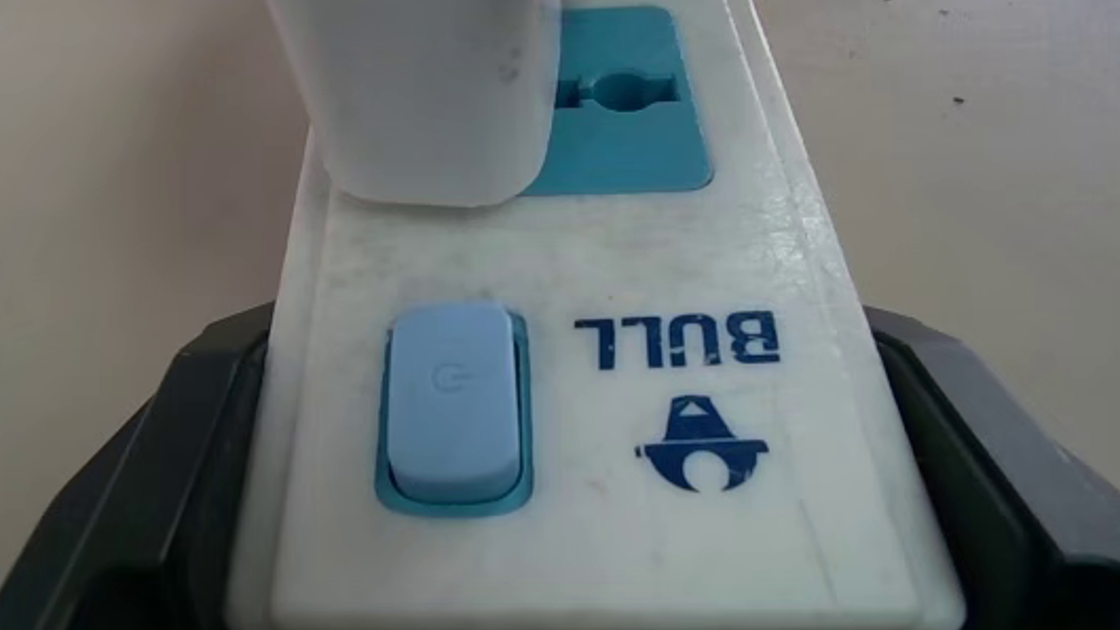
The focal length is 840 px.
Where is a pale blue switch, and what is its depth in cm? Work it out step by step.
Position in the image: (453, 415)
Edges: (453, 303), (453, 504)
Size in the image = 504 - 303 = 201 px
Real size ≈ 1.8 cm
Distance = focal length * real size / size in the image = 840 * 1.8 / 201 = 7.5 cm
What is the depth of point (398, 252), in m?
0.085
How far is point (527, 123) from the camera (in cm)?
8.1
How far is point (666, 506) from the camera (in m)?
0.068
